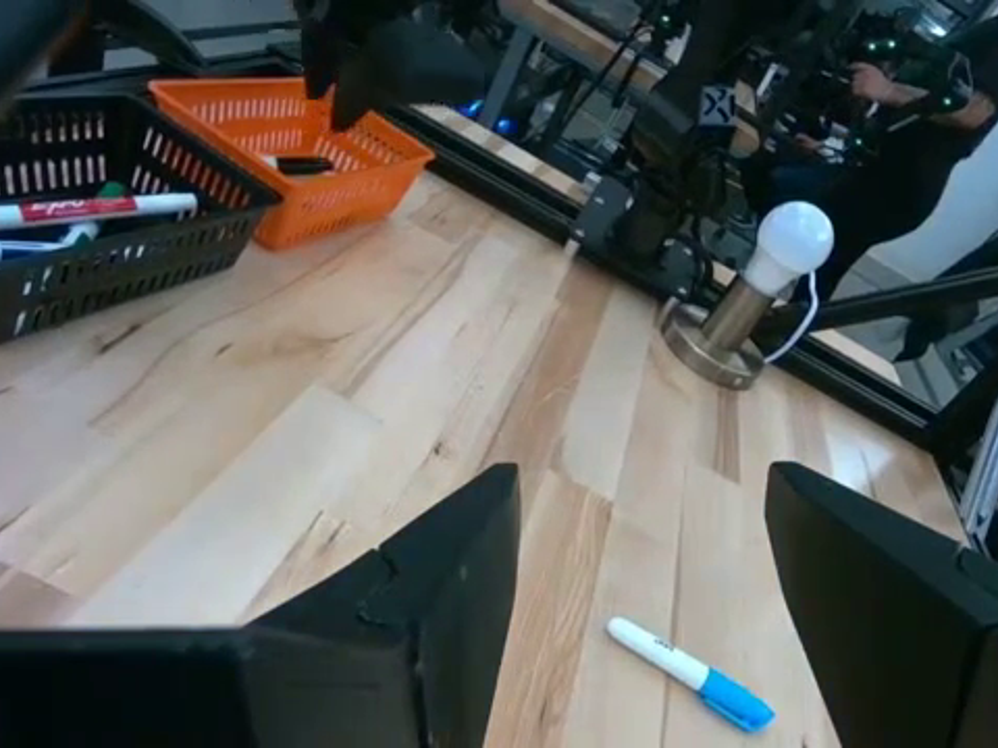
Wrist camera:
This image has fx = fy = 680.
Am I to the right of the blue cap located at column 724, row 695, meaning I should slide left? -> Nope
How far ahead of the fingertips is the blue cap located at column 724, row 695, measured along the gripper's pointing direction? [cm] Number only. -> 14.6
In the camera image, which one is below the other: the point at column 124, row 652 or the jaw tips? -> The point at column 124, row 652
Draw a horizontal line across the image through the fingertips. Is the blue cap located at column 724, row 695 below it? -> Yep
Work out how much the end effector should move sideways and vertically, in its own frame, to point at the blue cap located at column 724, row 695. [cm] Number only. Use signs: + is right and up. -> [5.2, -18.8]
